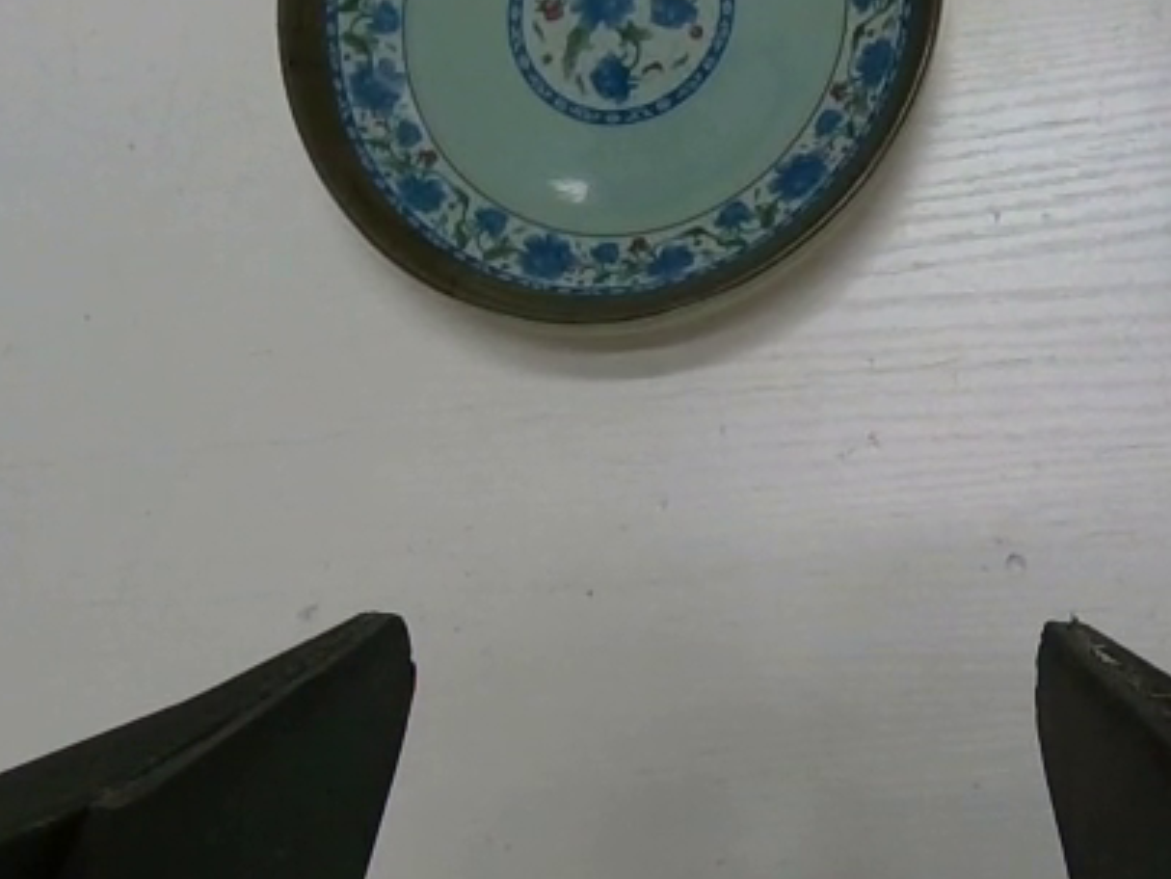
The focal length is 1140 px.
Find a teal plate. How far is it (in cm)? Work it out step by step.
Pixel: (599, 53)
Opposite edges: (284, 67), (923, 67)
Size in pixels = 923 − 284 = 639 px
Real size ≈ 14.6 cm
Distance = focal length × real size ÷ size in pixels = 1140 × 14.6 ÷ 639 = 26.0 cm
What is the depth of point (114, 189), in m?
0.288
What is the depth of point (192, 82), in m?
0.286
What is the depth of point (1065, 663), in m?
0.136
